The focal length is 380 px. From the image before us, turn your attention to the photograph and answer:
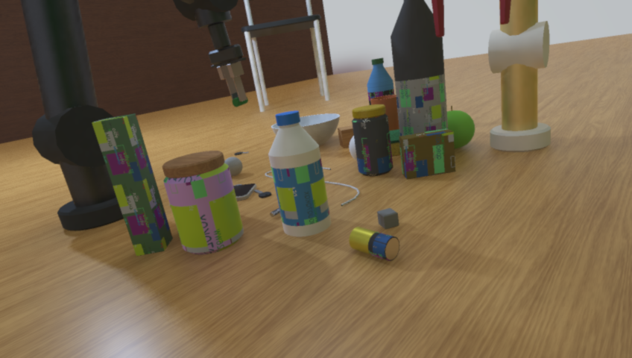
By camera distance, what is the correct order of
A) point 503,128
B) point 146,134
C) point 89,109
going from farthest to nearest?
point 146,134
point 503,128
point 89,109

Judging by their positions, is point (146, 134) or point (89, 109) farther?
point (146, 134)

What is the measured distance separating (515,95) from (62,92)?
0.77 meters

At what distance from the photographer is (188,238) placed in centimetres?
47.4

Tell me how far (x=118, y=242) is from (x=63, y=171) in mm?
195

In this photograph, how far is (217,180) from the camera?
464mm

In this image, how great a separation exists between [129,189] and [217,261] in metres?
0.15

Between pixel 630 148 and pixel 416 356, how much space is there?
0.58 m

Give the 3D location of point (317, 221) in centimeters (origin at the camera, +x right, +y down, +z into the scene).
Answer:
(0.2, 5.4, 48.5)

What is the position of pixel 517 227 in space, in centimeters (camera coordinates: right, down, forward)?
(22.4, 5.4, 41.9)

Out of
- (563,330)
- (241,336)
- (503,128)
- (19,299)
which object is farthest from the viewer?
(503,128)

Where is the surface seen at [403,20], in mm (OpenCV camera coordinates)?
(149, -269, 640)

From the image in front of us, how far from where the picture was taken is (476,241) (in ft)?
1.33

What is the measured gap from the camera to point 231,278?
1.358ft

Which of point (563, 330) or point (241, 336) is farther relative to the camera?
point (241, 336)

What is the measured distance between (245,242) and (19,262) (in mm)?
355

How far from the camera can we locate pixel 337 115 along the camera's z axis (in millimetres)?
1029

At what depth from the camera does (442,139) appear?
0.61 meters

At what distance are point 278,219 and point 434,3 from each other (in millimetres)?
353

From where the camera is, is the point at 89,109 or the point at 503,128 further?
the point at 503,128

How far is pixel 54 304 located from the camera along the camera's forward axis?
16.60 inches

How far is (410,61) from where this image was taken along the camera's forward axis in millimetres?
644

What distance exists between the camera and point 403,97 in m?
0.68
